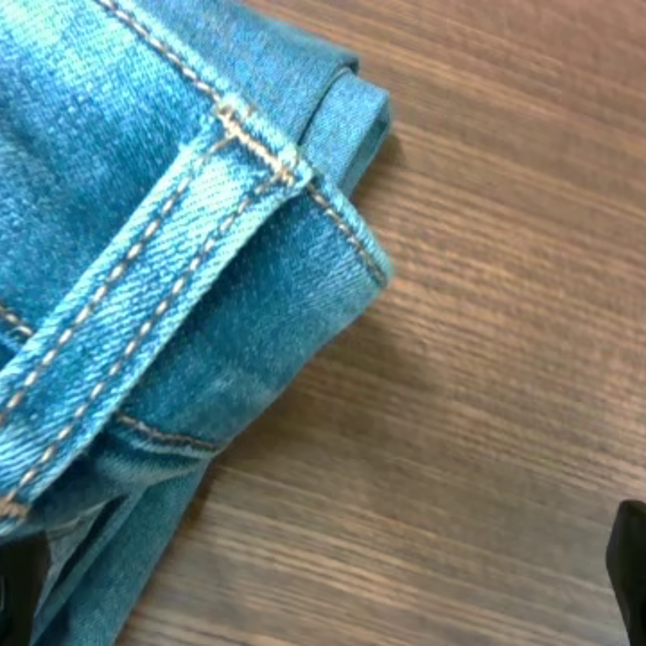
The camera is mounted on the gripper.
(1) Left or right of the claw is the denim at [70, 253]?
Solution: left
